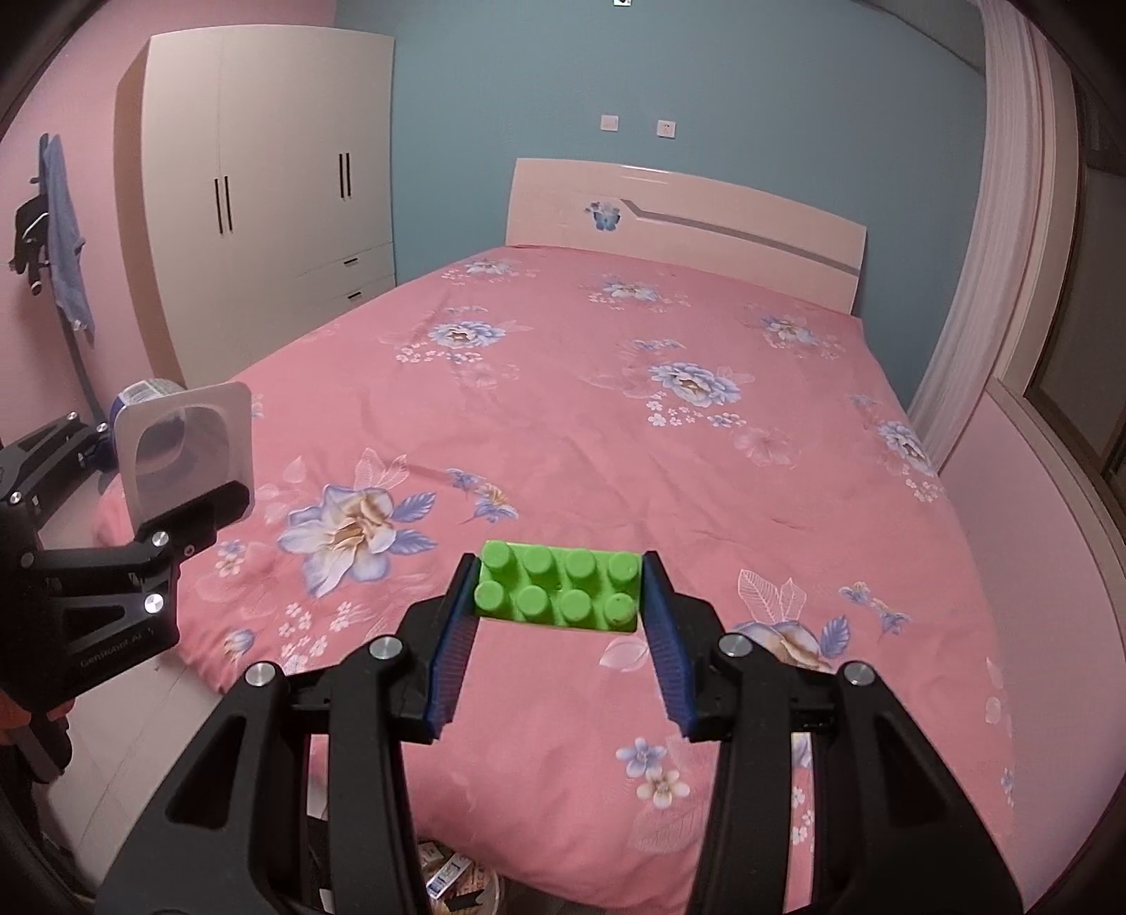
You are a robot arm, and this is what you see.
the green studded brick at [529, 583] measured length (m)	0.041
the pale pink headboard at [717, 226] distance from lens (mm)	1683
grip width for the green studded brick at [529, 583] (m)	0.020
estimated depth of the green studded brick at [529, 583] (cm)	10.6
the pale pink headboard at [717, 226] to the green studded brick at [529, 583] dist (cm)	206.8
